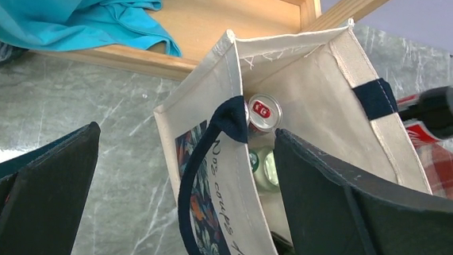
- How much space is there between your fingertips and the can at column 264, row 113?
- about 26.4 cm
